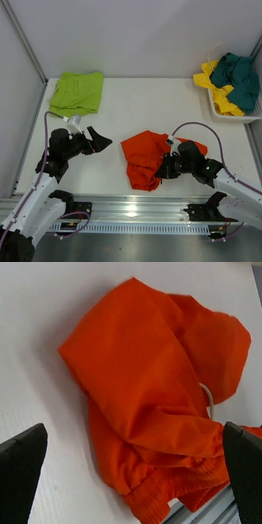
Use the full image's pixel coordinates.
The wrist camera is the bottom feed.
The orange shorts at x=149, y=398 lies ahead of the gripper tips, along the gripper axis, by 10.8 cm.
